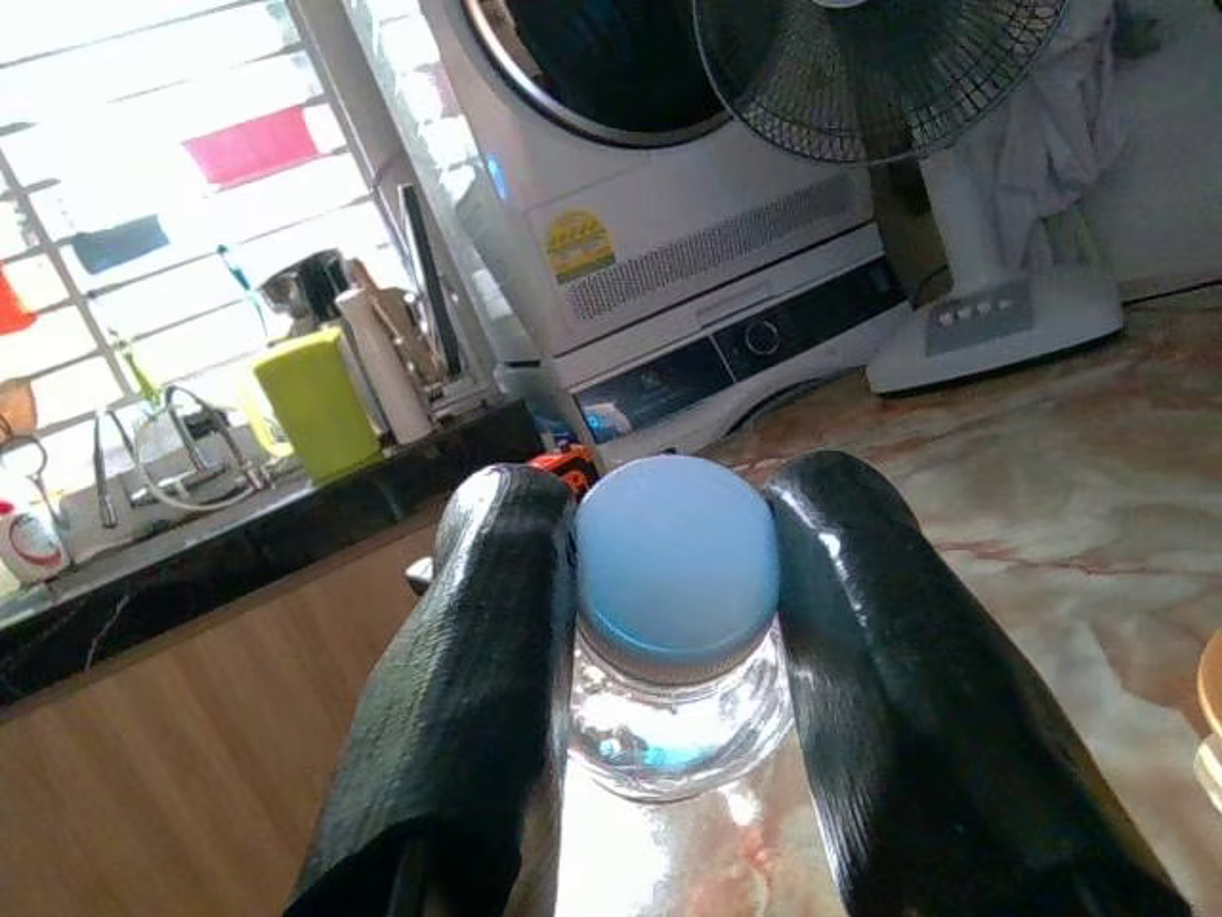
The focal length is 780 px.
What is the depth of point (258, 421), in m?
1.291
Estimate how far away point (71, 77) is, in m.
1.286
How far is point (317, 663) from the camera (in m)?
1.062
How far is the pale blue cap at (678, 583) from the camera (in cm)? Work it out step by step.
Real size ≈ 2.7 cm
Endpoints: (670, 455), (685, 682)
Apparent size = √((685 - 670)² + (682 - 455)²) = 227 px
Distance from the camera = focal length × real size / apparent size = 780 × 2.7 / 227 = 9.3 cm
